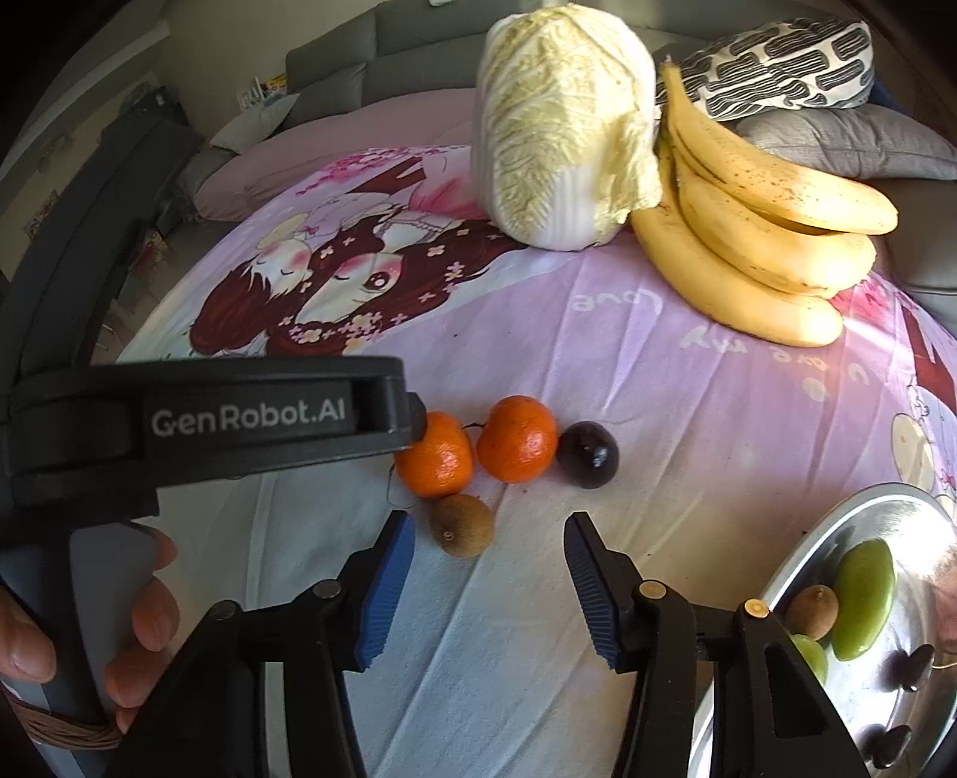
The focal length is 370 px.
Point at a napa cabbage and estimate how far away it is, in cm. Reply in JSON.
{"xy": [562, 125], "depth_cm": 13.3}
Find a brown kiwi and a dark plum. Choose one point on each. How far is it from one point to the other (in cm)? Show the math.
Brown kiwi: at (462, 523), depth ≈ 13.7 cm
Dark plum: at (587, 453), depth ≈ 14.2 cm
Gap across the image ≈ 5.6 cm
Depth gap = 14.2 − 13.7 = 0.5 cm
Straight-line distance = √(gap across the image² + depth gap²) = √(5.6² + 0.5²) = 5.6 cm
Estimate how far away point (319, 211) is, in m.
0.325
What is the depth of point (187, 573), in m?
0.158
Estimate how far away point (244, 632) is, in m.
0.058
